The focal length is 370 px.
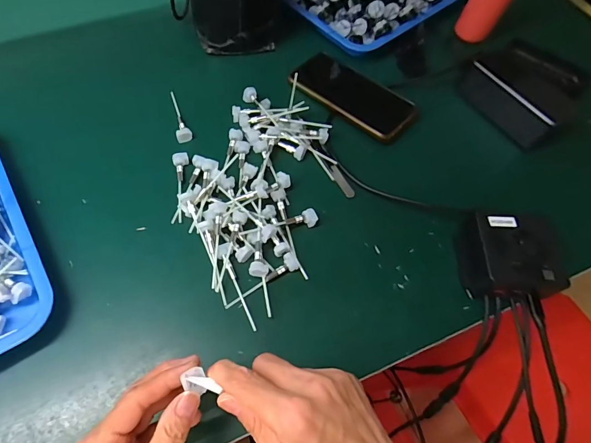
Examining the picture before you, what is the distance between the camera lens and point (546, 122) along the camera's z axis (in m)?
0.476

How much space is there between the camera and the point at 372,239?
1.396 ft

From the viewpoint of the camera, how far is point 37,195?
1.282 ft

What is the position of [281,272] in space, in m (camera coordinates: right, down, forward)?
(-0.017, 0.052, 0.382)

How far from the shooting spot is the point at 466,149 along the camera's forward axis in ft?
1.790

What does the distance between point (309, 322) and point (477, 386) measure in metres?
0.424

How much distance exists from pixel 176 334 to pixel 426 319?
248 millimetres

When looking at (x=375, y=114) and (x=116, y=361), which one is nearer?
(x=116, y=361)

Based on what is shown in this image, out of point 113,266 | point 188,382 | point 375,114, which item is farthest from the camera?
point 375,114

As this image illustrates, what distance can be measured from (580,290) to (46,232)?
5.644 ft

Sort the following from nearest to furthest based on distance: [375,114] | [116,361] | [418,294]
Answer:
[116,361], [418,294], [375,114]

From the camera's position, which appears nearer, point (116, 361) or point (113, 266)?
point (116, 361)

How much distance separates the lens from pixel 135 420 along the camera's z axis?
23.0 centimetres

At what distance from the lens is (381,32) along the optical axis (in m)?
0.546

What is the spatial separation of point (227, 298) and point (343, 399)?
0.168m

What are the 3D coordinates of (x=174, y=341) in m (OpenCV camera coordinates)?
(-0.117, 0.114, 0.343)

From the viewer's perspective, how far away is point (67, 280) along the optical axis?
1.156 ft

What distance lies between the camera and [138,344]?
0.334 metres

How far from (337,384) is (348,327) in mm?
145

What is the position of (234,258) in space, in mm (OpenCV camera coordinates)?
(-66, 39, 384)

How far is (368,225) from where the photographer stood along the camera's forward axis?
435 millimetres

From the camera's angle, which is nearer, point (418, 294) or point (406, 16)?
point (418, 294)

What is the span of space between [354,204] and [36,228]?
355 millimetres
